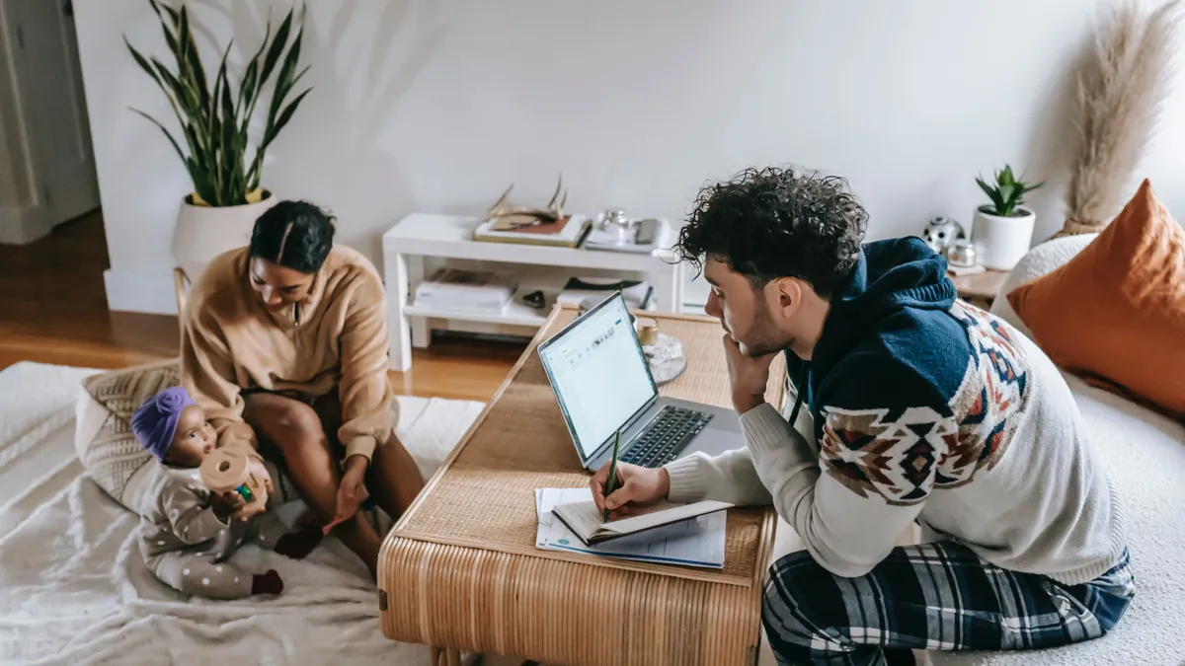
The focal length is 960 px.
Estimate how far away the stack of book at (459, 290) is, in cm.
309.8
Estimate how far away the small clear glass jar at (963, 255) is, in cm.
280.5
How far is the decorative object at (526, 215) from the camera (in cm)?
305.5
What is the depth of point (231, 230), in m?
2.99
